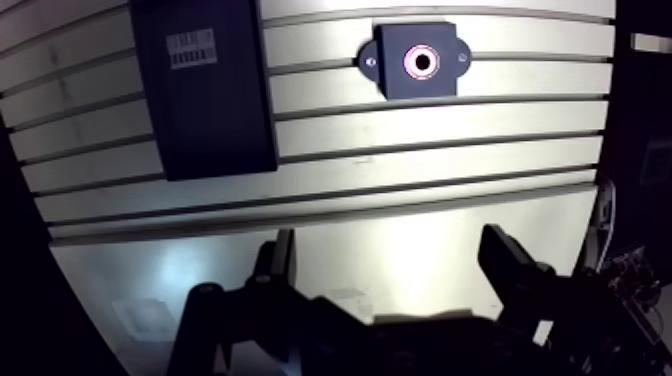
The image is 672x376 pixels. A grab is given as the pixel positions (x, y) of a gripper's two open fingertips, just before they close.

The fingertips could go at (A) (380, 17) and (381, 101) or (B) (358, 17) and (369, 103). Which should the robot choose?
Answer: A

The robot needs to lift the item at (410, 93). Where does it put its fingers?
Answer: [[403, 15], [407, 100]]

